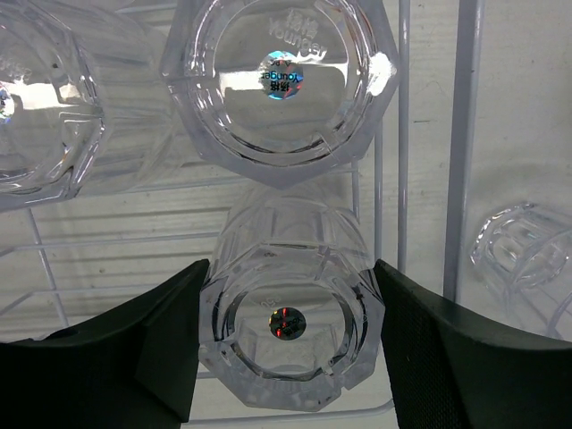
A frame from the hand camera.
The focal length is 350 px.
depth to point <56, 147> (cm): 10
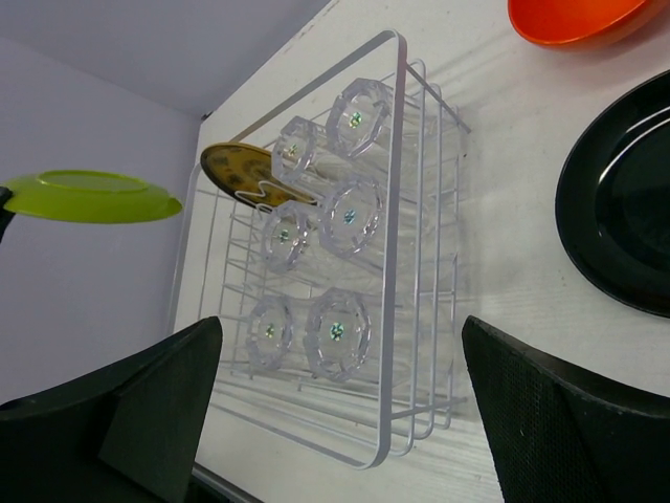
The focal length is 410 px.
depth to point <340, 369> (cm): 28
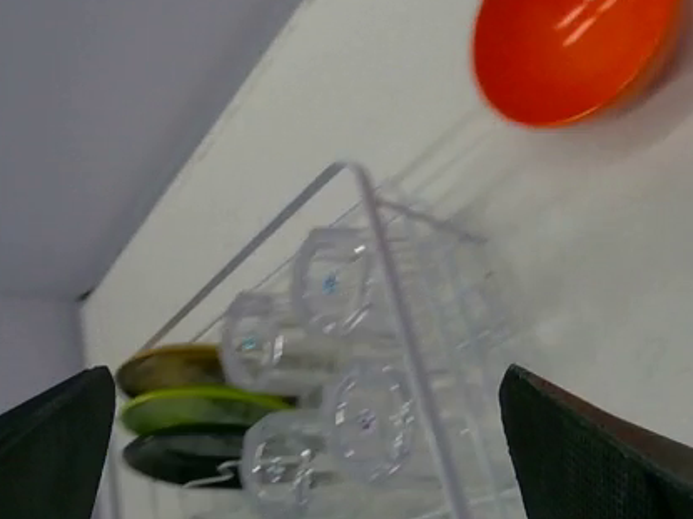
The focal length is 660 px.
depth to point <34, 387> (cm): 94
